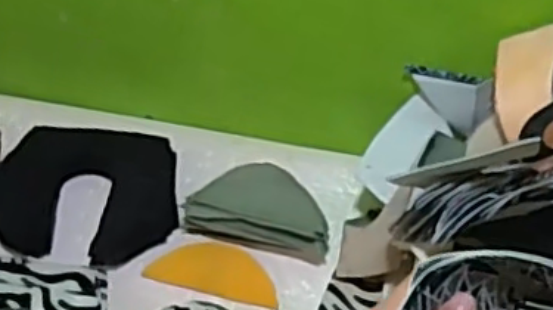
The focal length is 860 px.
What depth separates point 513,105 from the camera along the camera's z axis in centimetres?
59.3

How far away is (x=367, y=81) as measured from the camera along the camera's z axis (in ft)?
2.339

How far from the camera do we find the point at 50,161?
0.761m

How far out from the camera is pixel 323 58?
71.0 cm

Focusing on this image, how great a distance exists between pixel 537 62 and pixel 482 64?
0.065 metres

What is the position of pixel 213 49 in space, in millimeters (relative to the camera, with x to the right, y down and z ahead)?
(-53, -89, 731)

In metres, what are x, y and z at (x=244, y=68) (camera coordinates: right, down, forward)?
(-0.027, -0.074, 0.740)

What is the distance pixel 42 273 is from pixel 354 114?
11.50 inches

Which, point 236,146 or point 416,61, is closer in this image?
point 416,61

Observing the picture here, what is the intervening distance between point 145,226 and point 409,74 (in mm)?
254

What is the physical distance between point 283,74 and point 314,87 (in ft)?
0.094

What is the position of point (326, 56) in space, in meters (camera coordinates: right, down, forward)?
(0.042, -0.081, 0.709)

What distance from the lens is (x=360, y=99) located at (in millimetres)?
728

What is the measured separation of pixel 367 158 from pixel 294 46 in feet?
0.368

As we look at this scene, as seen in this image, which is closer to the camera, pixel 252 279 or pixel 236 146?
pixel 252 279

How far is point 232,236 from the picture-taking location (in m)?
0.710

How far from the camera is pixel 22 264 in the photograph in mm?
720

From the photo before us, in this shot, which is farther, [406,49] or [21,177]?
[21,177]

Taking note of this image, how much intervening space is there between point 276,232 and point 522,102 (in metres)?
0.227

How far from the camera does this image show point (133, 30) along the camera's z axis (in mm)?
736

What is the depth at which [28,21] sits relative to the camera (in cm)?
77.4
